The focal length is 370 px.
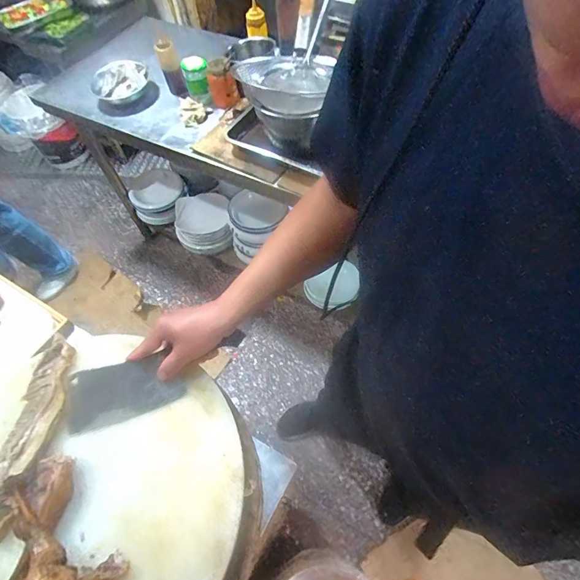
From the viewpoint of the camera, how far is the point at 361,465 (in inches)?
50.66

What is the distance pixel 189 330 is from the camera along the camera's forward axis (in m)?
0.520

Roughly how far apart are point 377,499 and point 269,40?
1488mm

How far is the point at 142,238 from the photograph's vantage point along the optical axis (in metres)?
1.648

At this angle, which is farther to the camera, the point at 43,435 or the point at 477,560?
the point at 477,560

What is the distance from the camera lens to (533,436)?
409 mm

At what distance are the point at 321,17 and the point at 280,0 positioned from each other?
0.198m

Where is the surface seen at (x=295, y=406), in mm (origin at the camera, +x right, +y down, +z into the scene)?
(19, 436, 1395)

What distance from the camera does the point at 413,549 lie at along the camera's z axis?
1.065 meters

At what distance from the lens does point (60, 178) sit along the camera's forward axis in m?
1.674

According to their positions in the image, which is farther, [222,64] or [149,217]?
[149,217]

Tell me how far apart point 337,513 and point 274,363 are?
55.6 centimetres

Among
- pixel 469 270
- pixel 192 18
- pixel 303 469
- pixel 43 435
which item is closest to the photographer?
pixel 469 270

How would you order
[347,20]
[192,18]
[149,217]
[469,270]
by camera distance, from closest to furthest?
1. [469,270]
2. [347,20]
3. [149,217]
4. [192,18]

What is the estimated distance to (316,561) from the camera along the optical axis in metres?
0.874

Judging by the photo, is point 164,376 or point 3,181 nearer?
point 164,376

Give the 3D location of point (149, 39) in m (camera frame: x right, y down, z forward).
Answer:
(-0.577, -1.032, 1.539)

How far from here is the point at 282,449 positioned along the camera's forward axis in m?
1.316

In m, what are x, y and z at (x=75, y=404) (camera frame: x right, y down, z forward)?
(-0.318, 0.169, 0.552)

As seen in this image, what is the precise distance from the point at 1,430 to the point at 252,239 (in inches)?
35.32

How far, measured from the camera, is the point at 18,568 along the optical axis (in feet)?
1.494

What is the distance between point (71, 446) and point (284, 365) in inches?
39.37

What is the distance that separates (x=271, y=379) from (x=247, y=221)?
61.8 centimetres
